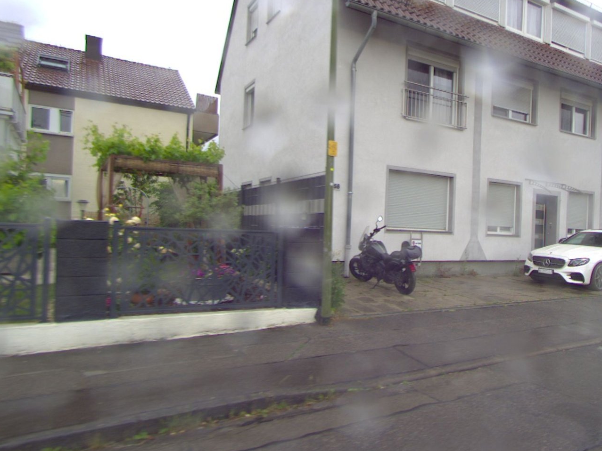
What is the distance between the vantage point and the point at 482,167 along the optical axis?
12.9 m

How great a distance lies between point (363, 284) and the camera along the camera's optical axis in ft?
31.7

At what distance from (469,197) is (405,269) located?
5233mm

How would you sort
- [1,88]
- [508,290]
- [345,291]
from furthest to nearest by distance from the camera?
[1,88] > [508,290] > [345,291]

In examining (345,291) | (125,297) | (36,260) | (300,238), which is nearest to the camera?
(36,260)

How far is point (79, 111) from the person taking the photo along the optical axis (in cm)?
2133

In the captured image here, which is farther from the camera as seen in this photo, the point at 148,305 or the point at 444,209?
the point at 444,209

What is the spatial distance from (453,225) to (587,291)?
149 inches

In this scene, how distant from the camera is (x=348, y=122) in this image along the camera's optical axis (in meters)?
10.9

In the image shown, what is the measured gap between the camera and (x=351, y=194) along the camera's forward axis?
11.1m

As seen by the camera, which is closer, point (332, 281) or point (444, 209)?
point (332, 281)

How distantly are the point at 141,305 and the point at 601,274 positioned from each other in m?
10.2

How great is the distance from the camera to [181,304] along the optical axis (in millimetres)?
6097

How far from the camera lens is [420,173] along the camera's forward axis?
1212 centimetres

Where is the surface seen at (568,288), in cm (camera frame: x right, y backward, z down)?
(629, -1025, 143)

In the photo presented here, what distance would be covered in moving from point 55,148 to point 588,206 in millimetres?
21246

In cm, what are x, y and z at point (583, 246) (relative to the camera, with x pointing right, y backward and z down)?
(692, -1064, 50)

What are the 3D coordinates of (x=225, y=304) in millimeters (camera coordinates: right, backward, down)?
(-998, -6418, 1022)

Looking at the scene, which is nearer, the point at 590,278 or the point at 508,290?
the point at 508,290

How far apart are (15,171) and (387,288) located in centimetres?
615

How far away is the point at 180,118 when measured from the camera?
23.0 metres

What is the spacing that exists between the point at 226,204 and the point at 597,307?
23.1ft

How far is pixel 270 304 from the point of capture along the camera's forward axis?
6.61 metres
